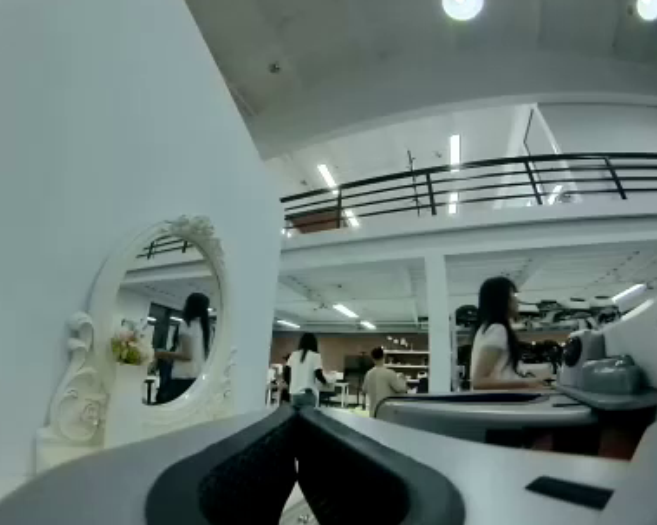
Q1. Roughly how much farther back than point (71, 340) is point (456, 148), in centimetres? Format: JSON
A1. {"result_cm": 427}

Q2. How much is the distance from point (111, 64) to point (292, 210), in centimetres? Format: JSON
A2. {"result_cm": 356}

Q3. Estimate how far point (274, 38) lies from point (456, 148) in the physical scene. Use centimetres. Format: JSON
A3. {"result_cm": 375}

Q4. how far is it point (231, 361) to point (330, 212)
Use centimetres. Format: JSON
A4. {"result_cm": 321}

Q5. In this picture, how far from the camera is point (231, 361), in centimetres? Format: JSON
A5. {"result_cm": 94}

